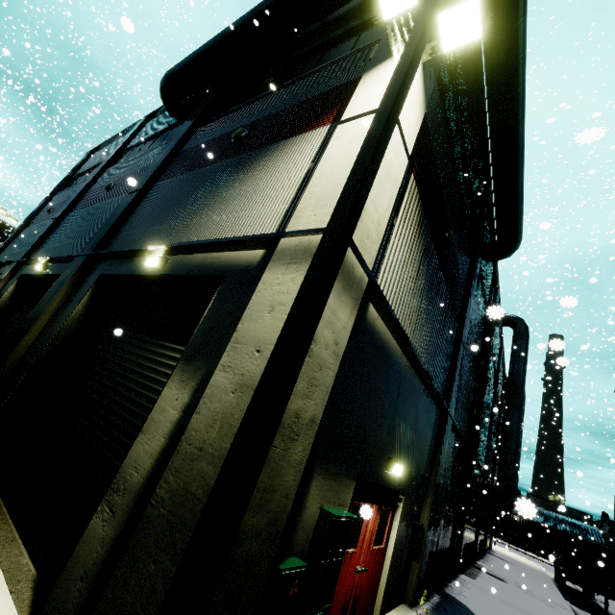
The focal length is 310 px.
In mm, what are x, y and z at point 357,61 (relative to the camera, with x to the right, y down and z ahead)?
(1111, -5405, 6770)

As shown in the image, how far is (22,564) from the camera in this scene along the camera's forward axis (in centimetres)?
402

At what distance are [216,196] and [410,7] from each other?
491 centimetres

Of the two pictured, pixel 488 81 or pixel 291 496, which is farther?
pixel 488 81

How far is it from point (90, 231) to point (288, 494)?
37.3 ft

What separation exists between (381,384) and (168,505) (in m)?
3.82

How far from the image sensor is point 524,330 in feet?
71.1

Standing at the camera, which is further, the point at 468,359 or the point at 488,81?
the point at 468,359

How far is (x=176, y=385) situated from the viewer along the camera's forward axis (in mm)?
4047

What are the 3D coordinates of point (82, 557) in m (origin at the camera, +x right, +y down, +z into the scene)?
(-2.43, 2.70, 3.32)

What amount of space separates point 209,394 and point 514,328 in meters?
24.7

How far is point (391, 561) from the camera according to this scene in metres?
6.68

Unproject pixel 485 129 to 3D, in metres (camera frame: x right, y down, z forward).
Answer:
(6.61, -6.61, 11.41)

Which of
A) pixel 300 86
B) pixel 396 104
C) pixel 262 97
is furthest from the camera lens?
pixel 262 97

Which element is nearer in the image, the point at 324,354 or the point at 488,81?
the point at 324,354

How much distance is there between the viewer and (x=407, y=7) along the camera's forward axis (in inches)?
212

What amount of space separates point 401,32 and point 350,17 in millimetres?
4108

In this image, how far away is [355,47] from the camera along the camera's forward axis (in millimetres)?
7684

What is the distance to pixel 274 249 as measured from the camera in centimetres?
458

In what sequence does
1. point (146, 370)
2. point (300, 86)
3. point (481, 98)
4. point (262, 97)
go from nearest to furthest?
1. point (146, 370)
2. point (300, 86)
3. point (262, 97)
4. point (481, 98)

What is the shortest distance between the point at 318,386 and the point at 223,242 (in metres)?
2.86

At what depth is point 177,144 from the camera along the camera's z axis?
1026cm

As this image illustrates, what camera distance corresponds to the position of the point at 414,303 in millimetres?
6758
